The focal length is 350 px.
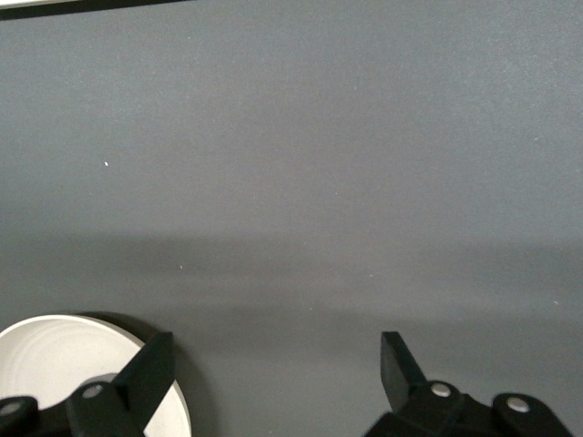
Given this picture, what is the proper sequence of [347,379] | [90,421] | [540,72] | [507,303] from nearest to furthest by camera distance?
[90,421] → [540,72] → [507,303] → [347,379]

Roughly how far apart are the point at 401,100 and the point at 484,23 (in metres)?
0.070

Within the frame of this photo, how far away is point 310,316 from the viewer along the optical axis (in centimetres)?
27.7

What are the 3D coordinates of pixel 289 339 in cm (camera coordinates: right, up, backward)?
(-0.4, -9.6, -28.3)

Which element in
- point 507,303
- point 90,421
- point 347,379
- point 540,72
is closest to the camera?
point 90,421

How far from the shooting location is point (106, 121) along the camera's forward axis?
10.73 inches

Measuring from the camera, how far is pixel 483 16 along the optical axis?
0.227 m

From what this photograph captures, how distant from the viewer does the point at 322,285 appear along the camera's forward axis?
0.891ft

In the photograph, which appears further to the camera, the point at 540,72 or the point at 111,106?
the point at 111,106

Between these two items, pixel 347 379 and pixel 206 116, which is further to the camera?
pixel 347 379

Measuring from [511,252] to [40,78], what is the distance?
1.244ft

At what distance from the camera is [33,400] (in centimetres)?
10.4

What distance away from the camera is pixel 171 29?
0.835 ft

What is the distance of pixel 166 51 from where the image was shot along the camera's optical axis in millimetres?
258

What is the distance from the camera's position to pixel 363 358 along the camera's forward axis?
0.277 m

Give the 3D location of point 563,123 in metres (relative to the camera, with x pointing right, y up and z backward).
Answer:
(0.179, 0.064, -0.231)

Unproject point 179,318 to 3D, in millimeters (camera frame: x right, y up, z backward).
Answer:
(-95, -82, -293)

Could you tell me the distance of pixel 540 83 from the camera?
0.752 feet

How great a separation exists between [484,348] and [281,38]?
271 millimetres

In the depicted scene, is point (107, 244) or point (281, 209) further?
point (107, 244)

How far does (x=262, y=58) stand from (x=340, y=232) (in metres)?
0.137

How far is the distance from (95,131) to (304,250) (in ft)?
0.621

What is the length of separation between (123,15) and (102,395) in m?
0.263
